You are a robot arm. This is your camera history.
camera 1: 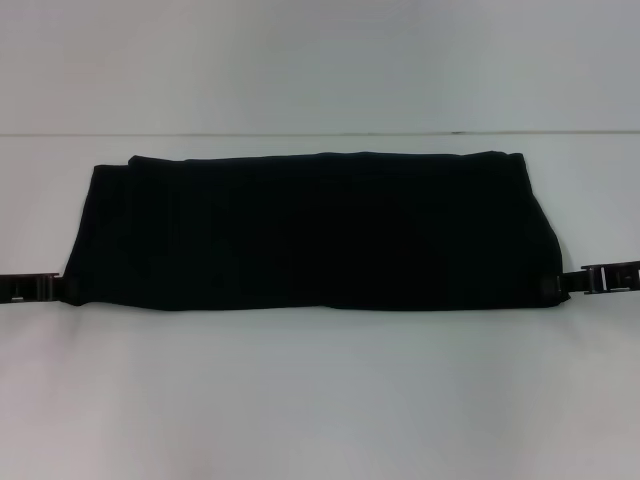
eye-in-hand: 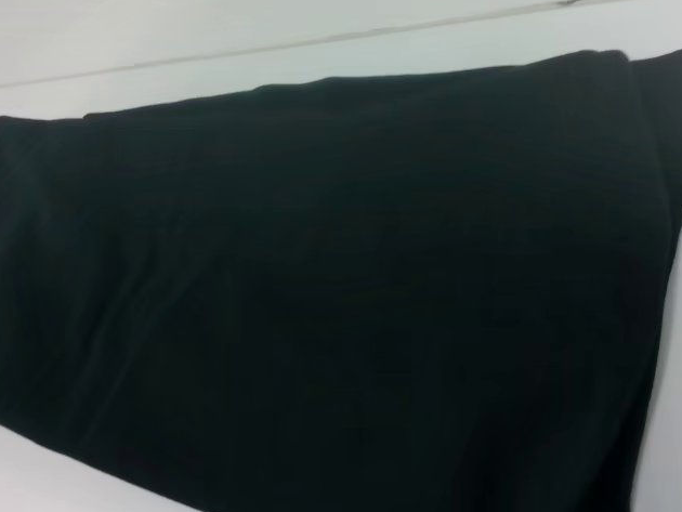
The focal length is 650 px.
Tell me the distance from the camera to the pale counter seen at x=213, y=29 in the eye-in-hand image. about 491 mm
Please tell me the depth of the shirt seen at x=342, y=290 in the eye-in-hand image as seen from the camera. about 294 mm
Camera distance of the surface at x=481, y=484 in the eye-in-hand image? about 223 mm
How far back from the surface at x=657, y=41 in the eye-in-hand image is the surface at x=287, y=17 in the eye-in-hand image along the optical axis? about 161 mm
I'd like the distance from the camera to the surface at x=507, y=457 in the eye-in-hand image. about 224 mm
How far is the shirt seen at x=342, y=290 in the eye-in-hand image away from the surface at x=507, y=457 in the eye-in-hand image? about 104 mm
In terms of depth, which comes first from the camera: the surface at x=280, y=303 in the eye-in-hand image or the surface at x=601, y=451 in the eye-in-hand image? the surface at x=601, y=451 in the eye-in-hand image
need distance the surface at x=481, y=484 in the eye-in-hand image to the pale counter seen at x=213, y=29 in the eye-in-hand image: about 390 mm
